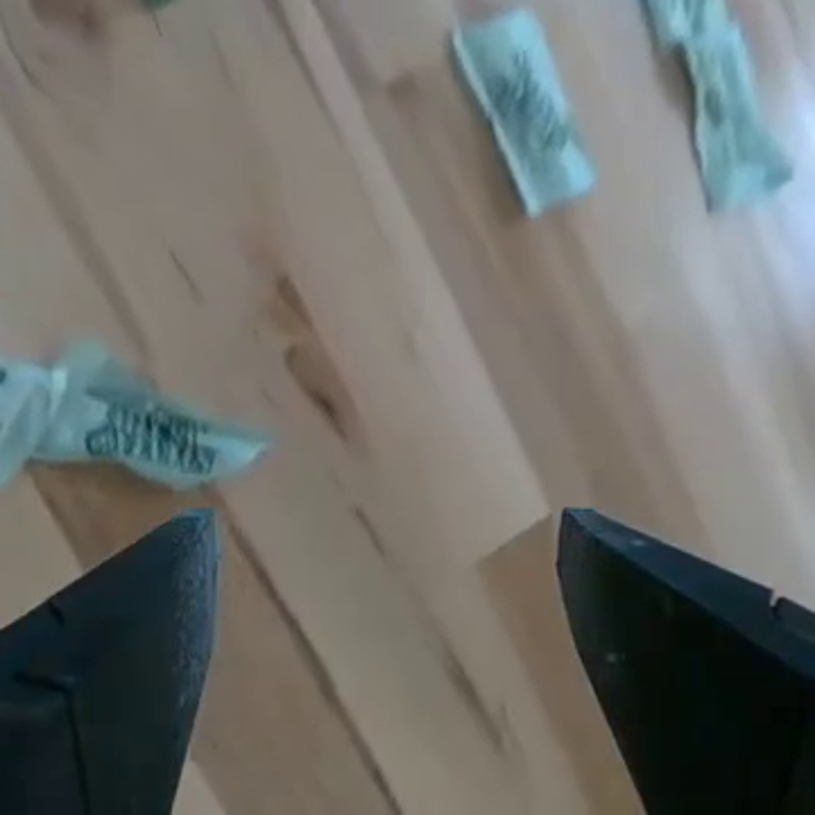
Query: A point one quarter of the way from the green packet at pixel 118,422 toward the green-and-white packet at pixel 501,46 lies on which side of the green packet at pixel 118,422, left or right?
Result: Right.
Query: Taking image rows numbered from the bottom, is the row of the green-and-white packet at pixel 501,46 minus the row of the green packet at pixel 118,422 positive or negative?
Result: Positive.
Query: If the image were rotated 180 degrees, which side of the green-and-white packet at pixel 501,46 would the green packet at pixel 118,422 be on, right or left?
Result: Right.
